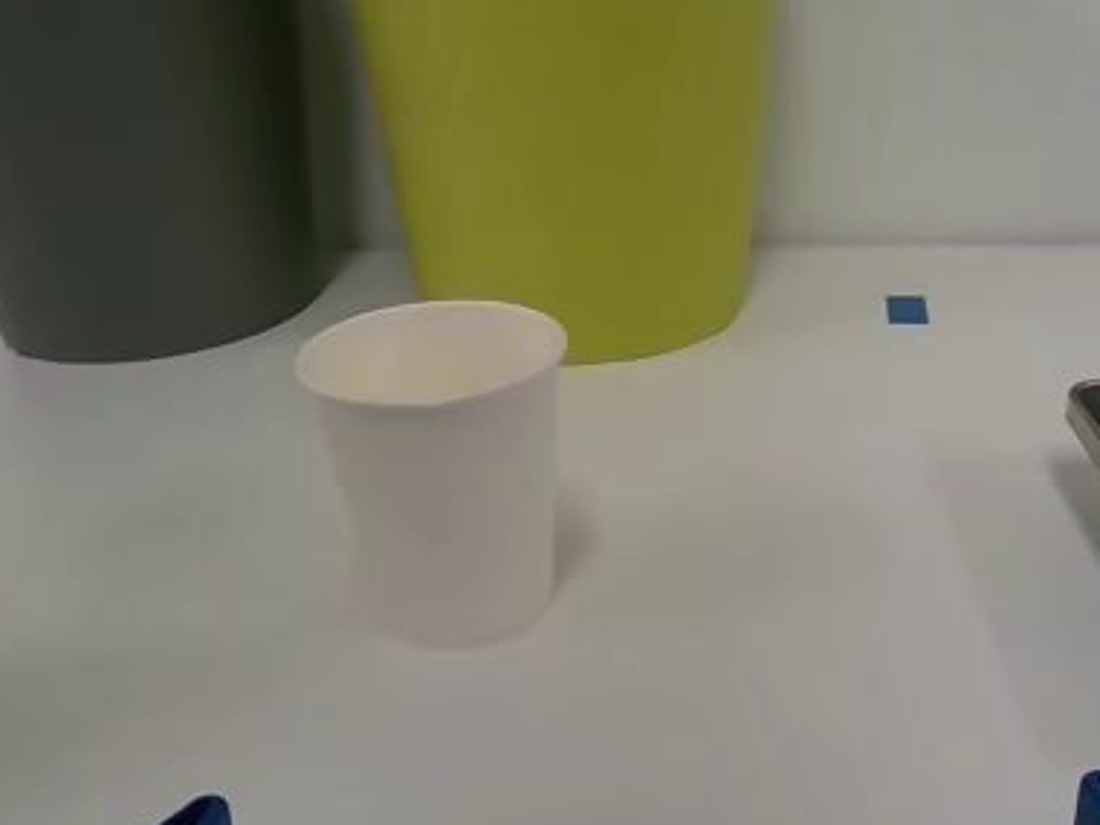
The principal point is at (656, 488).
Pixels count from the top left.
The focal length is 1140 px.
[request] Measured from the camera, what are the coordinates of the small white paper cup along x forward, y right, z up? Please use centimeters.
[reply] (28.6, -5.5, 0.6)
